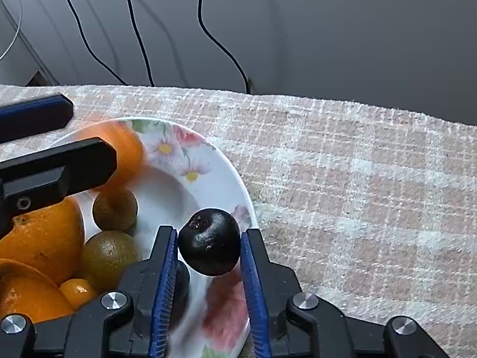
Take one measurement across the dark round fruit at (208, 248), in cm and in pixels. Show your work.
Physical size ≈ 2.6 cm
Opposite edges: (208, 208), (208, 276)
Apparent size = 276 - 208 = 68 px
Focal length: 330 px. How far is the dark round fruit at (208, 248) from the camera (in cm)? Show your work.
Depth = focal length × physical size / apparent size = 330 × 2.6 / 68 = 12.6 cm
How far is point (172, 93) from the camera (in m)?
0.259
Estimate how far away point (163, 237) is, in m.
0.111
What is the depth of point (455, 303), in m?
0.116
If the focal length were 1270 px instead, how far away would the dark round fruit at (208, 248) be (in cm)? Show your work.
Depth = focal length × physical size / apparent size = 1270 × 2.6 / 68 = 48.6 cm
